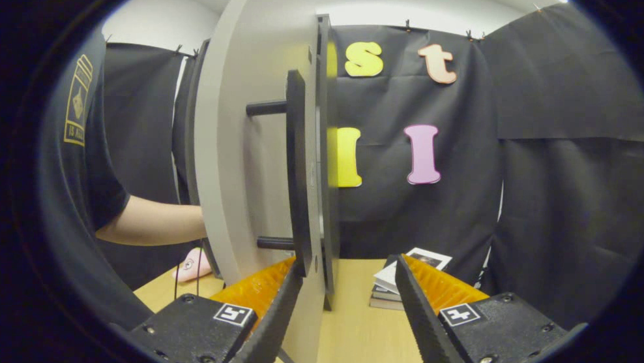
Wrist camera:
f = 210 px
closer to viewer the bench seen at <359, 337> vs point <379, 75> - The bench seen at <359, 337>.
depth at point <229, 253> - 99 mm.
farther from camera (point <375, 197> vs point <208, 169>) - Point <375, 197>.
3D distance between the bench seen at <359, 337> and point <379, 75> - 1088 mm.
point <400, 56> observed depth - 801 mm.
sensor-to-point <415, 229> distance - 804 mm.
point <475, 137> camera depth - 759 mm.
